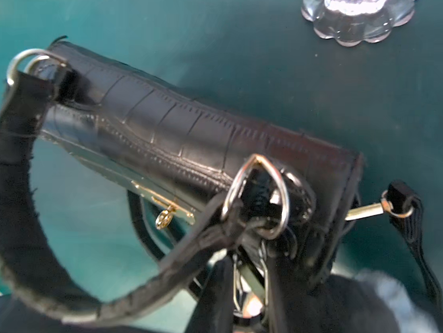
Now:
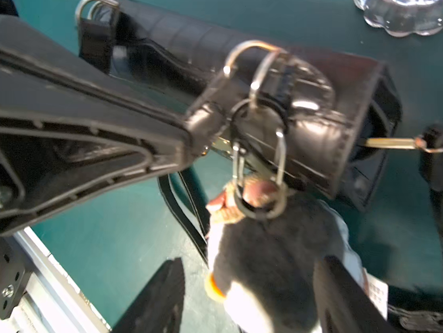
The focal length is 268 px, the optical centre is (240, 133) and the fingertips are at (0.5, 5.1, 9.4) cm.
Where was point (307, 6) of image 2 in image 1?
[256, 21]
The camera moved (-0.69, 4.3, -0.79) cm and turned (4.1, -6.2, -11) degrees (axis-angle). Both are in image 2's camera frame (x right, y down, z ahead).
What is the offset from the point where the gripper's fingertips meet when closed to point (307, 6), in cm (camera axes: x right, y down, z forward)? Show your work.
Match in image 1: (256, 21)
Lens distortion: small
With the camera's turn undone = (256, 21) rotated by (-4.1, 6.2, 11) degrees = (304, 49)
Parallax in y = 49 - 6 = 43 px
Pixels from centre = 49 - 133 = -84 px
Depth = (focal length * move down - pixels from centre * move ahead) / parallax = (268 * 4.3 - (-84) * (-0.79)) / 43 = (1152.4 - 66.36) / 43 = 1086.04 / 43 = 25.3 cm
Right of the camera ≈ 6.4 cm
Down from the camera ≈ -11.2 cm
Offset = (right, down, depth) - fingertips = (6.4, -11.2, 25.3) - (0.5, 5.1, 9.4) = (5.9, -16.3, 15.9) cm
Would closing now pinch that exact spot? no
